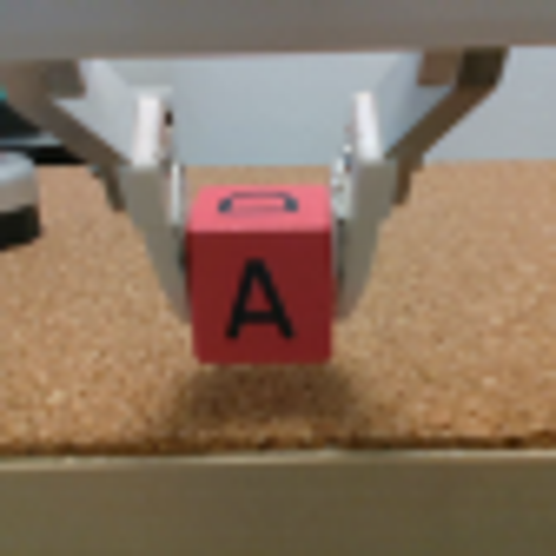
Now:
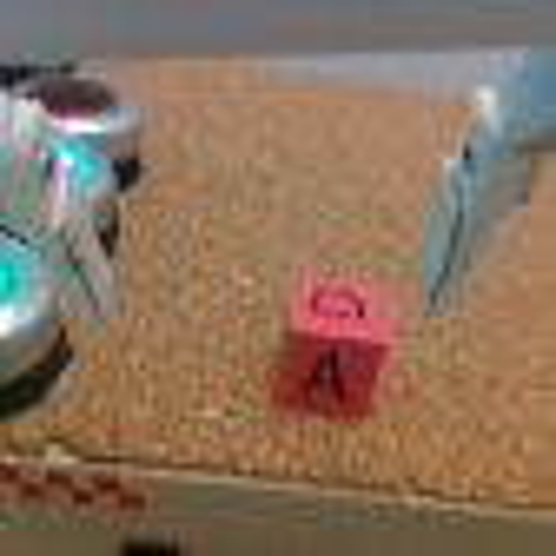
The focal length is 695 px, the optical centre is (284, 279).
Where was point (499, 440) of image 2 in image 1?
[449, 383]
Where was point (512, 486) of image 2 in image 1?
[469, 422]
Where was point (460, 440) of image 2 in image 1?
[395, 387]
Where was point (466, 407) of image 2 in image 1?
[405, 359]
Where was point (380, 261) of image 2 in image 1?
hidden
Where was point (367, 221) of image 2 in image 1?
hidden
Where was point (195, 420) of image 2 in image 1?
[33, 406]
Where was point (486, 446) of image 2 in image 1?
[431, 390]
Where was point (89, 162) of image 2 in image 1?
out of view
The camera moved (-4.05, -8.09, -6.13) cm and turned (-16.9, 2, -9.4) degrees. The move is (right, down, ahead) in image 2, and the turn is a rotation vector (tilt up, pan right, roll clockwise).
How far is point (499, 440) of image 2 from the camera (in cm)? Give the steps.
Same point in image 1: (449, 383)
Lens distortion: small
With the camera's turn undone = (449, 383) rotated by (16.9, -2, 9.4) degrees = (421, 201)
Shift in y = 201 - 440 = -239 px
Pixels from centre = 201 - 279 = -78 px
Depth = (focal length · move down - pixels from centre · move ahead) / shift = (695 · (-8.09) - (-78) · (-6.13)) / (-239) = (-5622.55 - 478.14) / (-239) = -6100.69 / (-239) = 25.5 cm
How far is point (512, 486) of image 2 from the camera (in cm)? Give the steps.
Same point in image 1: (469, 422)
Lens distortion: small
With the camera's turn undone = (469, 422) rotated by (16.9, -2, 9.4) degrees = (431, 241)
Shift in y = 241 - 486 = -245 px
Pixels from centre = 241 - 279 = -38 px
Depth = (focal length · move down - pixels from centre · move ahead) / shift = (695 · (-8.09) - (-38) · (-6.13)) / (-245) = (-5622.55 - 232.94) / (-245) = -5855.49 / (-245) = 23.9 cm
